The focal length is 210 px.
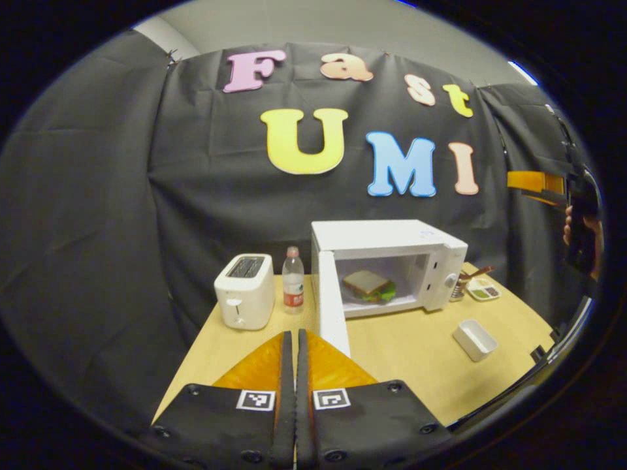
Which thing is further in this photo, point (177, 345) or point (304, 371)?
point (177, 345)

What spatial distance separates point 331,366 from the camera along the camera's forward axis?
0.09 meters

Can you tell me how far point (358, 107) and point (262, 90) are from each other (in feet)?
1.38

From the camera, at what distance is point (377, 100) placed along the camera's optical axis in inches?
28.81

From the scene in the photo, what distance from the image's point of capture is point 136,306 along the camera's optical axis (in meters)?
0.52

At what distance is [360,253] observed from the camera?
497 millimetres

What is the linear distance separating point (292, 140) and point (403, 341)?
86.5 centimetres

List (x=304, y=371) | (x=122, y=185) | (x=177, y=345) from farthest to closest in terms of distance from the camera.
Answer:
1. (x=177, y=345)
2. (x=122, y=185)
3. (x=304, y=371)

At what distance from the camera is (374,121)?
2.511 feet

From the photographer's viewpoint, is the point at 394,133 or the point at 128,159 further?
the point at 394,133

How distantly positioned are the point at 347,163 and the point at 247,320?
2.426 ft

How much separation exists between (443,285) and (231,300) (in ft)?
2.03

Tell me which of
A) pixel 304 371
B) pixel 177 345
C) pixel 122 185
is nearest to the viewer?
pixel 304 371

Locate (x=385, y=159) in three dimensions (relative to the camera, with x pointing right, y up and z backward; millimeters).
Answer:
(321, 371, -821)

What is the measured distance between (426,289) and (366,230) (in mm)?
300

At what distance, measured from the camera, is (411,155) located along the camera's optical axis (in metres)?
0.82

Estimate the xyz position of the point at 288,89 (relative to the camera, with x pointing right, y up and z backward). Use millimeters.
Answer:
(-87, 717, -689)

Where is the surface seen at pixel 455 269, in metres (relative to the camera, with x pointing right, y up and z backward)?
(0.441, -0.117, -0.527)

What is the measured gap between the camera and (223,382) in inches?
2.65

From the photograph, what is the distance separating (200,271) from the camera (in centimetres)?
80.1

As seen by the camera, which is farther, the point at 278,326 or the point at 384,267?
the point at 384,267

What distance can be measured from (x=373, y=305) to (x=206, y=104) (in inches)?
42.67

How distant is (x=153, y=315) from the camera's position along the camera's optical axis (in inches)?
24.10
